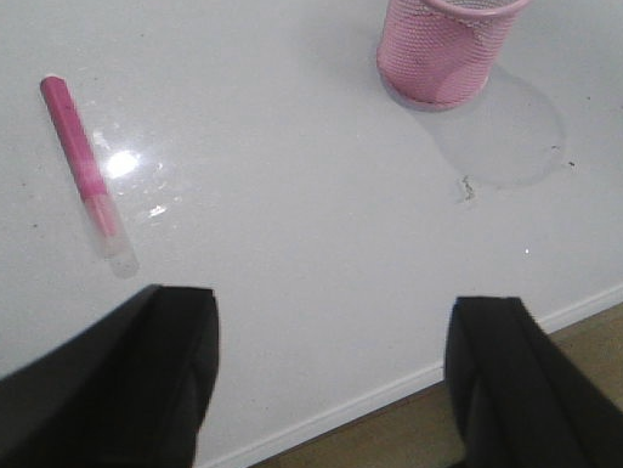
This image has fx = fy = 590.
How long would a straight line from the point at 114,371 to the point at 239,261 be (millimeters)?
272 mm
Camera-to-point at 114,371 range (millimeters)?
91 mm
Give me the range from the camera to the point at 419,50. Answer in millimeters.
359 mm
